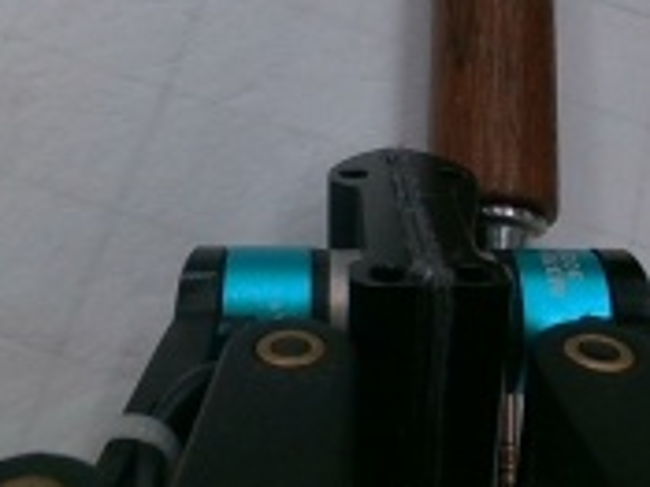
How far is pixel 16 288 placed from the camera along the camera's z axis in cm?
10.5

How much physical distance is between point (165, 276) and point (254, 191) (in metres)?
0.017

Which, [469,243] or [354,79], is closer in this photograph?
[469,243]

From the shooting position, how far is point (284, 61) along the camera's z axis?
0.119m

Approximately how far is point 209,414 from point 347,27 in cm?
7.5

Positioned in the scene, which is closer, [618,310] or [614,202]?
[618,310]

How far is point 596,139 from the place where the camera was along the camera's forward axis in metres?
0.123

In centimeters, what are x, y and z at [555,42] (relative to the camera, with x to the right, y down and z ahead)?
(3.4, -3.0, 11.9)

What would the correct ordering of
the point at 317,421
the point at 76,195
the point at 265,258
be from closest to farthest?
the point at 317,421 < the point at 265,258 < the point at 76,195

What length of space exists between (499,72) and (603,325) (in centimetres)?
4.5

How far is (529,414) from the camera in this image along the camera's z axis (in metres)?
0.073

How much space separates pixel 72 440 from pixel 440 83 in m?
0.069

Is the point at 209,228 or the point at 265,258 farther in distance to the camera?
the point at 209,228

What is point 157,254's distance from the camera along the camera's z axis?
0.356ft

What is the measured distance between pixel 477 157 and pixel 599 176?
3.6 centimetres

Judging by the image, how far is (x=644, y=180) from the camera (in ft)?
0.400

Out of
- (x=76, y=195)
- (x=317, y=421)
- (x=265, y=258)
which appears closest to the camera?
(x=317, y=421)

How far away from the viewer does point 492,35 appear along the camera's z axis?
4.49 inches

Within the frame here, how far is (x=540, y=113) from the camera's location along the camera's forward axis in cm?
10.4

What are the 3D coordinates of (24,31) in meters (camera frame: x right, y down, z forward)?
(-0.044, -0.031, 0.114)

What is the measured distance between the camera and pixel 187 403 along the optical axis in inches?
2.83

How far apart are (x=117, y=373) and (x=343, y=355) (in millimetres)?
44

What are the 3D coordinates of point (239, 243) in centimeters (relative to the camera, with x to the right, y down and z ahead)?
(-1.2, 0.0, 11.0)
